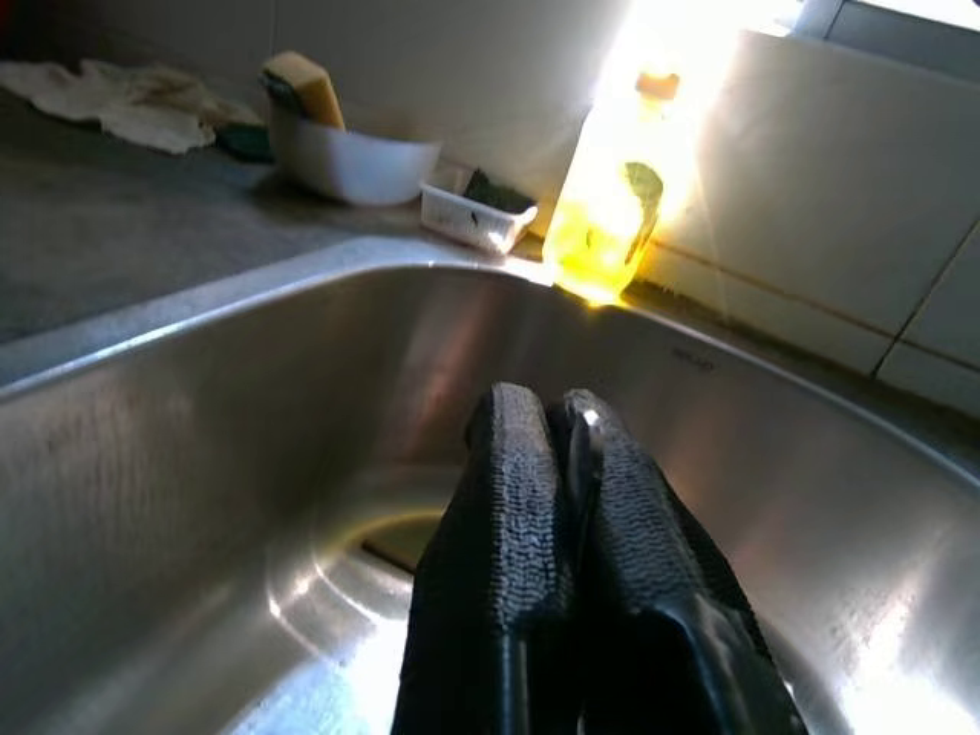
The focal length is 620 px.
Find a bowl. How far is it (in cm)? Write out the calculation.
Pixel: (352, 167)
Endpoints: (272, 144), (421, 179)
Apparent size = √((421 - 272)² + (179 - 144)²) = 153 px
Real size ≈ 10.7 cm
Depth = focal length · real size / apparent size = 620 · 10.7 / 153 = 43.4 cm
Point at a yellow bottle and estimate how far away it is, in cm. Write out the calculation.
Pixel: (604, 221)
Endpoints: (578, 295), (651, 76)
Apparent size = √((651 - 578)² + (295 - 76)²) = 231 px
Real size ≈ 14.8 cm
Depth = focal length · real size / apparent size = 620 · 14.8 / 231 = 39.7 cm
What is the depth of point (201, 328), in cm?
26.8
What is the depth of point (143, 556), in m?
0.277
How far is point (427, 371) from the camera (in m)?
0.427
